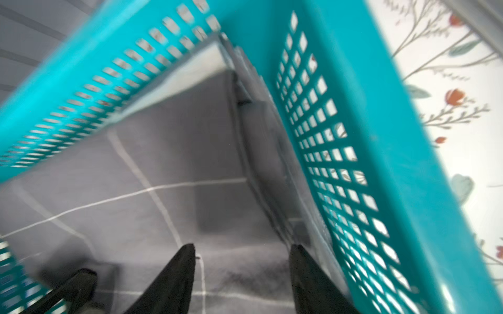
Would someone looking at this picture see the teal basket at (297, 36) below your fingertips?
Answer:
no
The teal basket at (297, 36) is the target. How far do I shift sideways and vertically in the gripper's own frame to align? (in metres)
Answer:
0.023 right, 0.097 up
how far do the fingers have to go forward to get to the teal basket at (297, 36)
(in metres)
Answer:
0.034
